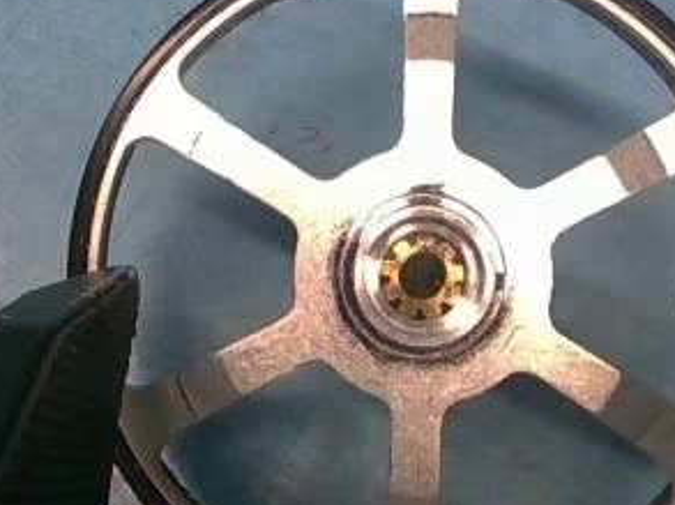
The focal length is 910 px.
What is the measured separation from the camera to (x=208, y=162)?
4.39 inches

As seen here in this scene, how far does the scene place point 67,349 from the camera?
0.079 m

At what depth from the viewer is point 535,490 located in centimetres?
13.1

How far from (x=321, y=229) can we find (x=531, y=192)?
0.082 feet

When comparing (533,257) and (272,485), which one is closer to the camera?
(533,257)

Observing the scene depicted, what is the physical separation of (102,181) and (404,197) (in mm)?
38

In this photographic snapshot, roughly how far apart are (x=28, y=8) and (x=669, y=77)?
10.9cm

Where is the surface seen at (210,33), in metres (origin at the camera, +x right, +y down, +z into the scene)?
(-0.016, -0.027, 0.110)

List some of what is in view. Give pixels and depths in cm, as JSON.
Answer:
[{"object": "rotor", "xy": [429, 270], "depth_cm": 10.7}]

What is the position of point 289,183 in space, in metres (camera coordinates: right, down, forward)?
(-0.006, -0.008, 0.110)

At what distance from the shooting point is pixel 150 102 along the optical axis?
0.365 ft

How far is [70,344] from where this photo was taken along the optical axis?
80 mm

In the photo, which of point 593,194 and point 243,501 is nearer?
point 593,194

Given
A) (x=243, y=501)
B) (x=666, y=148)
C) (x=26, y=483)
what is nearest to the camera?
(x=26, y=483)

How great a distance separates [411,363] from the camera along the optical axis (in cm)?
10.9

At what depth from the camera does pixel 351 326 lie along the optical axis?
0.109 m

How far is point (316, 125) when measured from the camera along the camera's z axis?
151 mm

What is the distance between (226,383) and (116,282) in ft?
0.082
